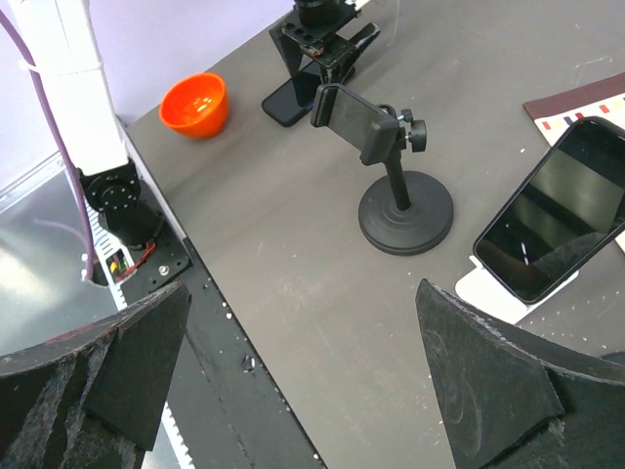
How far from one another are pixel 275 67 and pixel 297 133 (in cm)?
16.6

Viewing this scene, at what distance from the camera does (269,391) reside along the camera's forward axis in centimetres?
41.4

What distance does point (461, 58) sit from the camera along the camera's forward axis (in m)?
0.558

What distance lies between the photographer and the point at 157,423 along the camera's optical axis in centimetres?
12.0

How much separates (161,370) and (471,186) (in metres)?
0.429

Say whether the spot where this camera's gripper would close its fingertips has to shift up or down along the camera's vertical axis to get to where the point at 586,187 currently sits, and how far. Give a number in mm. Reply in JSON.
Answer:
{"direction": "up", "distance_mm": 57}

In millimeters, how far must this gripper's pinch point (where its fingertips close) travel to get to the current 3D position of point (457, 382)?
64

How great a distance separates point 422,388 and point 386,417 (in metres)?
0.046

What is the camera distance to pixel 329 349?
42.0cm

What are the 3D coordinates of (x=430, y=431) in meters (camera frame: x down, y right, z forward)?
(0.183, 0.111, 0.359)

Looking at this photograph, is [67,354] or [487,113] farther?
[487,113]

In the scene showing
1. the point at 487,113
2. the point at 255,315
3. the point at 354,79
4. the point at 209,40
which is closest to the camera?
the point at 255,315

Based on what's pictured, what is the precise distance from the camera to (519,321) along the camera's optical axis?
37.9 centimetres

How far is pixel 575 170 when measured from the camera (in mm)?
281

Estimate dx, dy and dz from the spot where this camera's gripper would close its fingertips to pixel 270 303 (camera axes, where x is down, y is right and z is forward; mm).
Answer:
(59, -47, 314)

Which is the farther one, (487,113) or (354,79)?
(354,79)

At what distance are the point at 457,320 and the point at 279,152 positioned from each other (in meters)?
0.492

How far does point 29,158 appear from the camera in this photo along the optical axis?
69.1 centimetres

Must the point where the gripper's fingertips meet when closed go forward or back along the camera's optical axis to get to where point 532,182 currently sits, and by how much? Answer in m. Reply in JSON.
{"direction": "forward", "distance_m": 0.158}

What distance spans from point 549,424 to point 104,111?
452 mm

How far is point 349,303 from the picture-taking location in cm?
43.7

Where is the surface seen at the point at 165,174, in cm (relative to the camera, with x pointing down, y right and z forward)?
(-10.2, -23.6, 61.3)

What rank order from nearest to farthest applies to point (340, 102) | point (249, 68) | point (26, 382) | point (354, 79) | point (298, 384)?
point (26, 382)
point (340, 102)
point (298, 384)
point (354, 79)
point (249, 68)

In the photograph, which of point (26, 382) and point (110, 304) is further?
point (110, 304)

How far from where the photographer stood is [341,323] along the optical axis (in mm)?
429

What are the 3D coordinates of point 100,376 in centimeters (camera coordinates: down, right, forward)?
(3.2, -4.8, 8.6)
